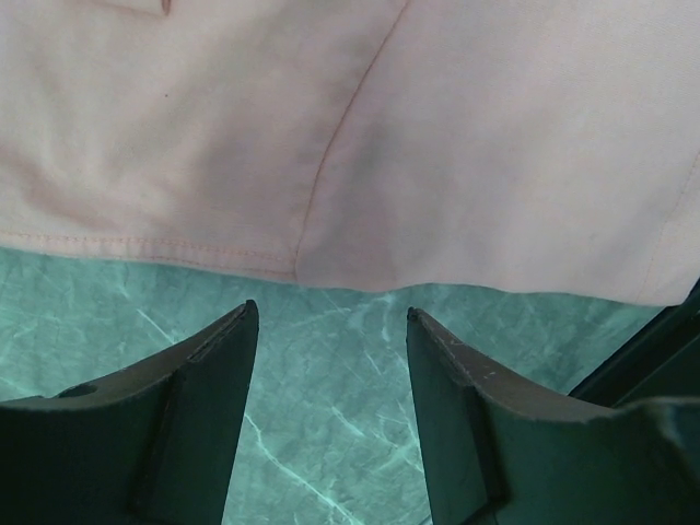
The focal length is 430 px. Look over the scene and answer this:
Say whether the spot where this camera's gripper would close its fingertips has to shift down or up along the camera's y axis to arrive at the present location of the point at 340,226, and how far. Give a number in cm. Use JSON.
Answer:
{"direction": "up", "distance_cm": 3.2}

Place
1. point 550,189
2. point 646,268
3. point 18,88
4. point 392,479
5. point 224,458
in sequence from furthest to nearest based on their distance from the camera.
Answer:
point 392,479 > point 646,268 > point 550,189 > point 18,88 > point 224,458

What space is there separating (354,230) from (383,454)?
0.431ft

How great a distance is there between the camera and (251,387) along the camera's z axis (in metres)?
0.198

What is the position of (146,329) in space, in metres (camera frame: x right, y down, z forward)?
(-0.084, 0.027, 0.178)

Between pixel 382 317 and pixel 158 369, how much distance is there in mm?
114

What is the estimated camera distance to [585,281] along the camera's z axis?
0.621 ft

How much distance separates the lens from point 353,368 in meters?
0.199

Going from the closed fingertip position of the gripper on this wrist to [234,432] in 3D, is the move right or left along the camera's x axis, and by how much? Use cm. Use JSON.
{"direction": "left", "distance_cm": 2.7}

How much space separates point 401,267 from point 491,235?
3.9 centimetres

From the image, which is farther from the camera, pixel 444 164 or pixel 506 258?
pixel 506 258

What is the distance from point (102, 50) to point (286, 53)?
2.21 inches

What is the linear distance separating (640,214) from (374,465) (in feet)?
0.583

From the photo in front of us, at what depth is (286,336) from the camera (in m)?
0.187

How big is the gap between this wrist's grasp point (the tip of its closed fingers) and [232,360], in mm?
42

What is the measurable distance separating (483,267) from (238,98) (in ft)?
0.382

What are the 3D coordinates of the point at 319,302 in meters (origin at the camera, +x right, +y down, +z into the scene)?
(-0.012, 0.016, 0.181)

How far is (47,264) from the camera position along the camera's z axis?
16.0 cm

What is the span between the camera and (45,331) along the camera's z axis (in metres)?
0.173

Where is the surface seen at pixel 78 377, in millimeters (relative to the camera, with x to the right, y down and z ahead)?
(-118, 49, 185)

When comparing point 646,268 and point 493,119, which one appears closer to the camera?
point 493,119

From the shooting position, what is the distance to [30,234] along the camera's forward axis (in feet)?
0.505

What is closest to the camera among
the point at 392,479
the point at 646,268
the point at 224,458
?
the point at 224,458

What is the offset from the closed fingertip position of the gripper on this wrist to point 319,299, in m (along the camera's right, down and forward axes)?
(-0.006, -0.003, 0.031)

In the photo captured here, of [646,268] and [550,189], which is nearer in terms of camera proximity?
[550,189]

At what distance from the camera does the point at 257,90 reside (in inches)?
5.53

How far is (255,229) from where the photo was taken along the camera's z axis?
162mm
